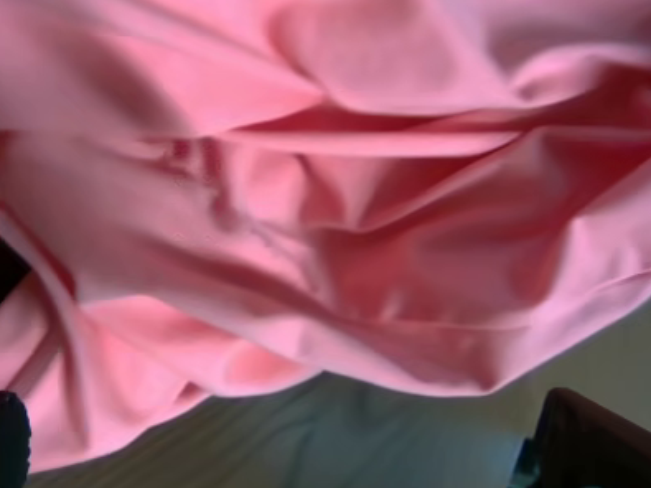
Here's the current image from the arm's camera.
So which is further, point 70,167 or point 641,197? point 641,197
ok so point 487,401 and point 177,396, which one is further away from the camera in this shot point 487,401
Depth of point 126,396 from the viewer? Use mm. 152
